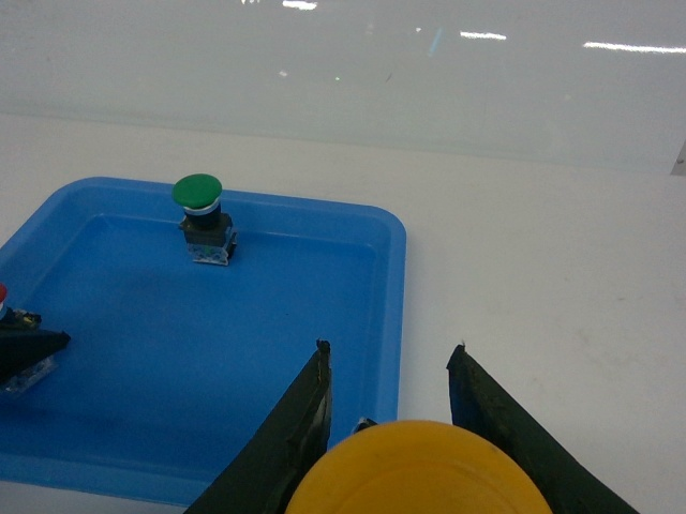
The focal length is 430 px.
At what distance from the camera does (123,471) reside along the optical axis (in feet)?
0.787

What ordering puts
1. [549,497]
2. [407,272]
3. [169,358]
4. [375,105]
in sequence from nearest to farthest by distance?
[549,497] → [169,358] → [407,272] → [375,105]

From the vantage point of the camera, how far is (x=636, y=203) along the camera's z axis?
0.476 m

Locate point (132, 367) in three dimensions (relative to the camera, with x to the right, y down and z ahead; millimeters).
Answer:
(-160, 73, 315)

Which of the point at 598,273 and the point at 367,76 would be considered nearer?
the point at 598,273

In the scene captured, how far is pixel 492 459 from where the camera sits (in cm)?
6.2

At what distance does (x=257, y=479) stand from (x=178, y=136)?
1.782ft

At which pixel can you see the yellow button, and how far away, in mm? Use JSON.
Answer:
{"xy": [418, 470], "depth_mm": 61}

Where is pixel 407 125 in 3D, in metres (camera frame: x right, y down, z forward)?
(0.070, -0.176, 0.532)

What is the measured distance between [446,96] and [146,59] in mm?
365

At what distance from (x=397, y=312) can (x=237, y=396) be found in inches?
5.09

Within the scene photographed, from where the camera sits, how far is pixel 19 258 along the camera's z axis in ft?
1.156

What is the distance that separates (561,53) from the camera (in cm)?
47.7

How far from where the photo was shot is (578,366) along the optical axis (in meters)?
0.334

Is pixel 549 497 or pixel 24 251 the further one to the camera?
pixel 24 251

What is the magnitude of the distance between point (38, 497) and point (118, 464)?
4.3 cm

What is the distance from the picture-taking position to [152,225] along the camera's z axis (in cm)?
41.4

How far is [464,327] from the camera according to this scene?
35.3cm
